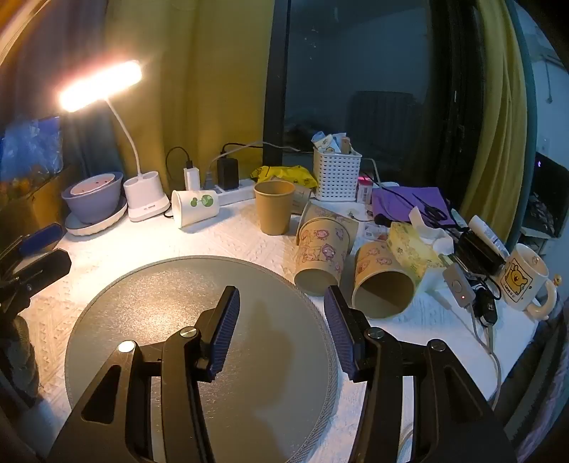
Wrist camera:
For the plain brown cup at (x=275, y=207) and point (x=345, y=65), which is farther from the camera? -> point (x=345, y=65)
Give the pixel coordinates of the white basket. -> (x=336, y=175)
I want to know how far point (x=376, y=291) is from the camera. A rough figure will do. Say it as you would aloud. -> twenty-six centimetres
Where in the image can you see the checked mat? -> not found
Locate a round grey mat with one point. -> (x=178, y=285)
